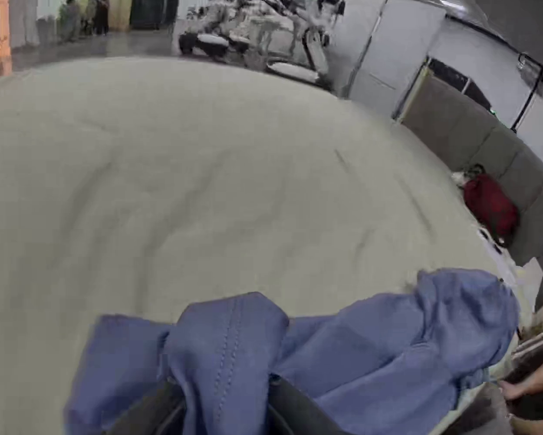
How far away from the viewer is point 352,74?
10.004 ft

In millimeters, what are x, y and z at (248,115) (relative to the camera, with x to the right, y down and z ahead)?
(-39, -202, 465)

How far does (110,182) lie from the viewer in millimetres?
222

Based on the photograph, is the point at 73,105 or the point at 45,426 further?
the point at 73,105

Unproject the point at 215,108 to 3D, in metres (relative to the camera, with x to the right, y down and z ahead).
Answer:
(-0.101, -0.215, 0.446)

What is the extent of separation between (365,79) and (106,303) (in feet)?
11.766

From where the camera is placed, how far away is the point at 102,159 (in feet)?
0.803

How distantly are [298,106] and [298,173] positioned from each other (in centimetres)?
37.8

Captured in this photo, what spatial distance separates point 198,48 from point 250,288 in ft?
12.241

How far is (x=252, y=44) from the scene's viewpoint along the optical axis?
3914 millimetres

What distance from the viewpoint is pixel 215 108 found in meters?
0.447

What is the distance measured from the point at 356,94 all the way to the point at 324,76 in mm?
907

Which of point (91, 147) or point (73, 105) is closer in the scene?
point (91, 147)

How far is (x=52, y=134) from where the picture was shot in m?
0.256

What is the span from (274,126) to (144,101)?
251 millimetres

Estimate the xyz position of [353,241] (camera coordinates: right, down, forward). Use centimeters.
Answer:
(9.9, 2.6, 28.8)

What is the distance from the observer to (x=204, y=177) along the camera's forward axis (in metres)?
0.275

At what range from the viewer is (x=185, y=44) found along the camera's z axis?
2818mm

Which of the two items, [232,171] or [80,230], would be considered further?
[232,171]

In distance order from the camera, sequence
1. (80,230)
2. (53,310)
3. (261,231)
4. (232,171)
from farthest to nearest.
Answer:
(232,171) > (261,231) > (80,230) > (53,310)

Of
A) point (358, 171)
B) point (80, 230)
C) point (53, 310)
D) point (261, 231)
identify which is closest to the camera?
point (53, 310)

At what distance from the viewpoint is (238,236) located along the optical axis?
227 millimetres

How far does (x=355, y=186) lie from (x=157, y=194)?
0.992 ft
